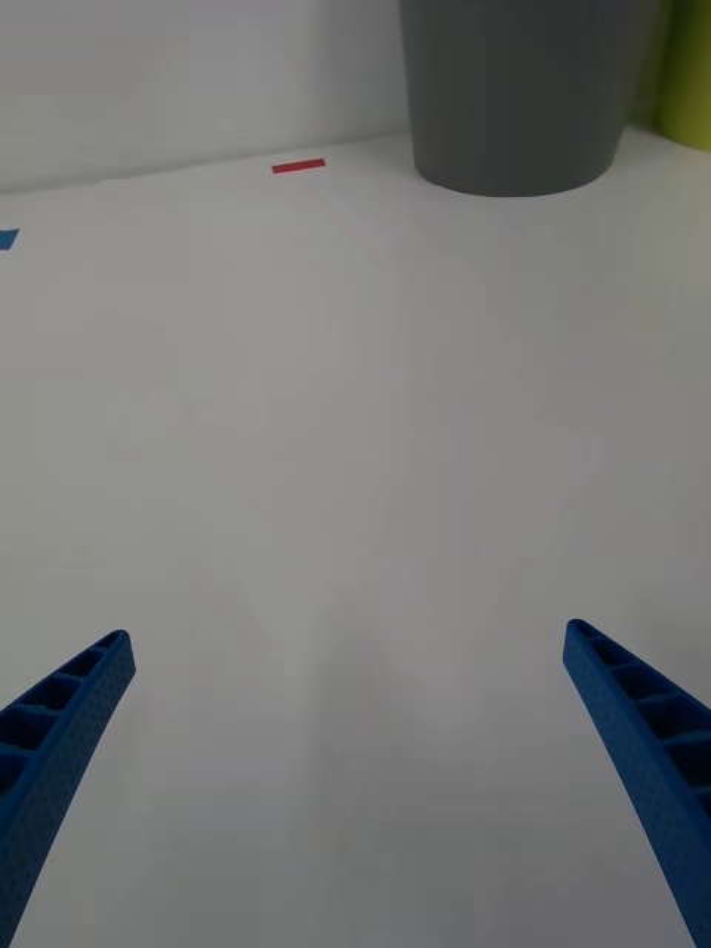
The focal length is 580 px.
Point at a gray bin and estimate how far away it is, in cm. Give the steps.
Position in the image: (520, 89)
Endpoints: (408, 98), (633, 98)
Apparent span = 633 − 408 = 225 px
Actual span ≈ 15.8 cm
Distance from the camera = focal length × actual span / apparent span = 580 × 15.8 / 225 = 40.7 cm
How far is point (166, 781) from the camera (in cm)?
16.5
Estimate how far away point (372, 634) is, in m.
0.19
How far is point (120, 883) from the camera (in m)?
0.15
